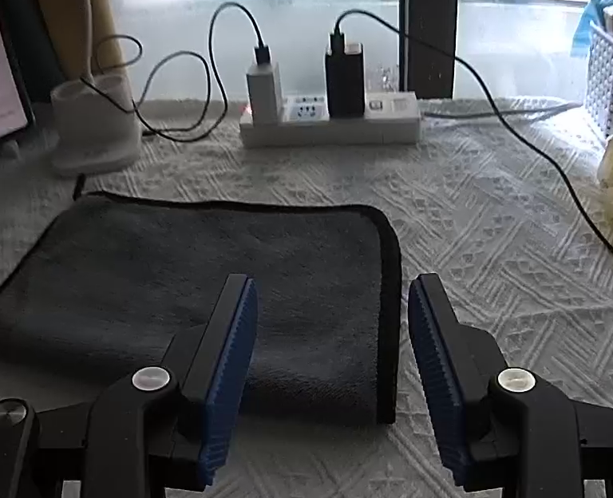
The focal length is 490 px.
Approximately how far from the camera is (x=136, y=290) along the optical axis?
34.5 centimetres

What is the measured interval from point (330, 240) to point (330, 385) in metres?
0.139

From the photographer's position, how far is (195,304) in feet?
1.098

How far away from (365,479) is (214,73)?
0.589 m

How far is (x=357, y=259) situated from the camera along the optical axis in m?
0.354

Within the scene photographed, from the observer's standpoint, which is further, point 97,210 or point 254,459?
point 97,210

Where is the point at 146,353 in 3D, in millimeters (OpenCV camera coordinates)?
(-97, 66, 285)

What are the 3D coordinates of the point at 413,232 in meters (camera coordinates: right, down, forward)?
(0.085, -0.012, 0.387)

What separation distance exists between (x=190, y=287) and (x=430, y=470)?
0.204 m

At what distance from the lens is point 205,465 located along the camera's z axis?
2.94 inches

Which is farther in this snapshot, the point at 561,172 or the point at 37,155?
the point at 37,155

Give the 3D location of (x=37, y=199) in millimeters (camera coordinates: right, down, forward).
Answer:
(-278, -41, 455)

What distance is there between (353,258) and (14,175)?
39.8 cm

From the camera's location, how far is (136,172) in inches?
19.11

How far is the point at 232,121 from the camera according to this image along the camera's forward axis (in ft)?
1.829

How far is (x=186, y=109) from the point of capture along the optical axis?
0.579 metres

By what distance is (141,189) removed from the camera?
0.464m

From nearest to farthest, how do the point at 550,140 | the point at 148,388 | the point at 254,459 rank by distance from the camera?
1. the point at 148,388
2. the point at 254,459
3. the point at 550,140

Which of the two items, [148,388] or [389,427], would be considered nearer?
[148,388]

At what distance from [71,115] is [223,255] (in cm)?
27.3

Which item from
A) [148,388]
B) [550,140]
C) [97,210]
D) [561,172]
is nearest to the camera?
[148,388]

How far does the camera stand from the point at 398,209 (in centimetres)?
41.3

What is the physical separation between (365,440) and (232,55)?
59.0 centimetres
